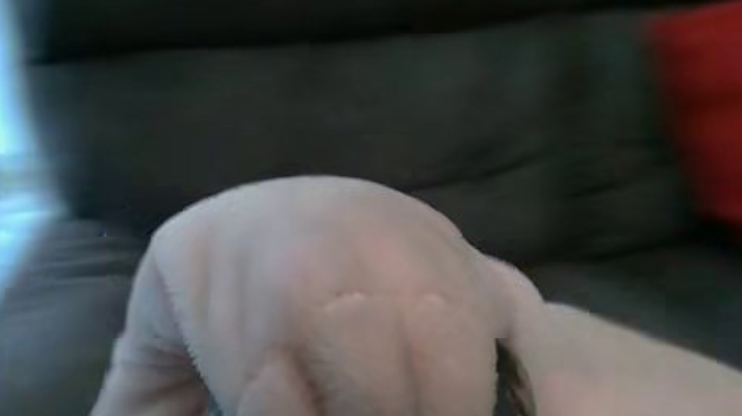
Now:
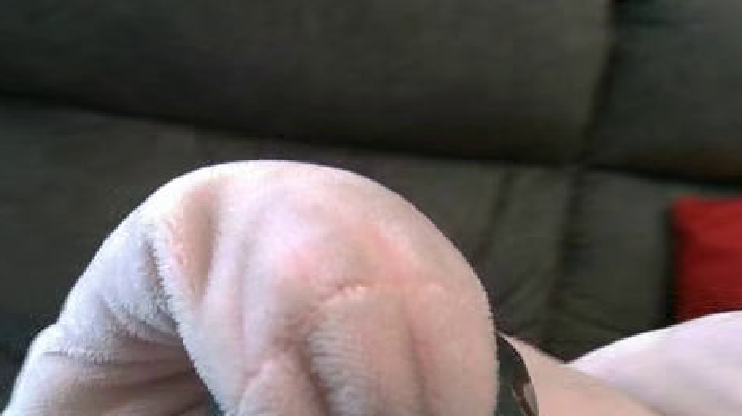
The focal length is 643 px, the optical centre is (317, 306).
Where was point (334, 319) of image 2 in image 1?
moved
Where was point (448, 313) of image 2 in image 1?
on the gripper
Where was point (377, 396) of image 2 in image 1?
moved
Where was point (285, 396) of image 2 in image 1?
moved
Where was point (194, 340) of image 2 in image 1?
on the gripper
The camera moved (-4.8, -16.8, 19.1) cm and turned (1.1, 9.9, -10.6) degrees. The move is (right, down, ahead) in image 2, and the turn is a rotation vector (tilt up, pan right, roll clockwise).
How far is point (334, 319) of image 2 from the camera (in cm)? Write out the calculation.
In image 1: it moved, so can't triangulate
Estimated depth ≈ 5.8 cm
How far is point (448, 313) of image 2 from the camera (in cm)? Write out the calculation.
In image 1: it moves with the camera, so can't triangulate
Estimated depth ≈ 6.1 cm
